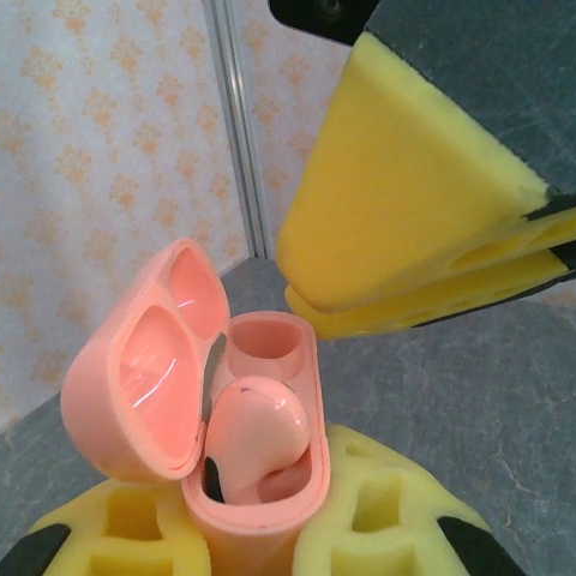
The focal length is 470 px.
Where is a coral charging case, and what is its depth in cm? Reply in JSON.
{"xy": [167, 309], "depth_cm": 8.0}
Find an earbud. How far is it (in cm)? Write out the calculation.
Pixel: (258, 432)
Opposite edges: (217, 472), (291, 391)
Span in pixels = √((291 - 217)² + (472 - 391)²) = 110 px
True span ≈ 1.6 cm
Depth = focal length · true span / span in pixels = 470 · 1.6 / 110 = 6.8 cm
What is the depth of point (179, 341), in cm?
8.0
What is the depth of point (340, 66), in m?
0.735
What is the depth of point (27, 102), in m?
0.589
